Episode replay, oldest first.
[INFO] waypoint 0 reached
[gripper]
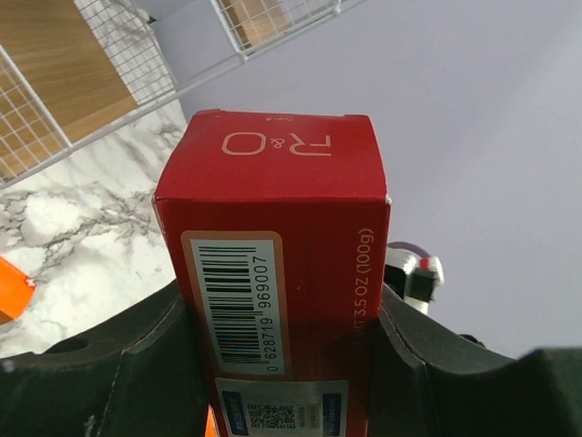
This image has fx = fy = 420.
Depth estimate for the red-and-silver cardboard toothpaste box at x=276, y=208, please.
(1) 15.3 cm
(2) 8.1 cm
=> 2
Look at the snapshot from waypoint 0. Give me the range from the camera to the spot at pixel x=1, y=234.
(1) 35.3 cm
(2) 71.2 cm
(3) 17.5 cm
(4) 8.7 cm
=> 1
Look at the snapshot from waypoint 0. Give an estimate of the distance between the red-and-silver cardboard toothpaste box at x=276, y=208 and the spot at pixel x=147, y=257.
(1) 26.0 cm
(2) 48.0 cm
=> 2
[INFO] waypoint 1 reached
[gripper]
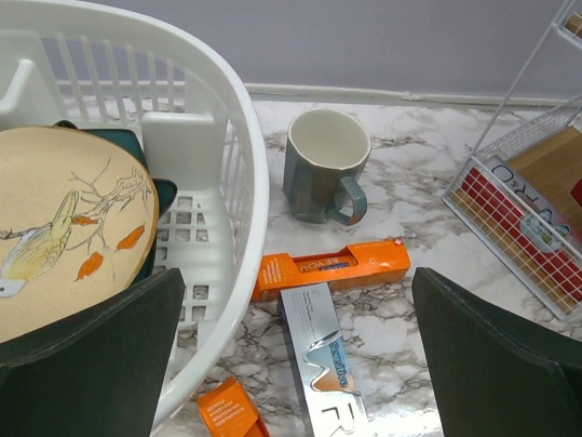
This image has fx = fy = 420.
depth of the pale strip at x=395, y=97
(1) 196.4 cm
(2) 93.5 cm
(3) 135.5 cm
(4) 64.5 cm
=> 4
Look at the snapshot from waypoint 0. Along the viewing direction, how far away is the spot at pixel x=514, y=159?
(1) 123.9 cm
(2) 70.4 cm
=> 2
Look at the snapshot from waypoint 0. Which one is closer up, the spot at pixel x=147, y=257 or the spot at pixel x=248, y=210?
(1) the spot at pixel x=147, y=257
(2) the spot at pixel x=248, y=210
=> 2
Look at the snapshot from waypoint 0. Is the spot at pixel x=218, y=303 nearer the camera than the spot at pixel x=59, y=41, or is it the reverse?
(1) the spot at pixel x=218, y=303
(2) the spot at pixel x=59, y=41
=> 1
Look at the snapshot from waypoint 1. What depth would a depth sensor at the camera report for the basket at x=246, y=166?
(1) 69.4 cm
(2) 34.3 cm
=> 2
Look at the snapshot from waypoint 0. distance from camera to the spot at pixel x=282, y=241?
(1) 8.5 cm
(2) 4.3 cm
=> 1
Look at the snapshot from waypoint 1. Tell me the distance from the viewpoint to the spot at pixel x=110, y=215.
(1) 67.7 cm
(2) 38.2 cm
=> 2
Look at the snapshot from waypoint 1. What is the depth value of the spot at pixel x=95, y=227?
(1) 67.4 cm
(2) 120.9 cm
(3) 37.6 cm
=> 3
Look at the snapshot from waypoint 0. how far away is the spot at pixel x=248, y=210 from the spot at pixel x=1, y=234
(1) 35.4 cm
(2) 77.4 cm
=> 1
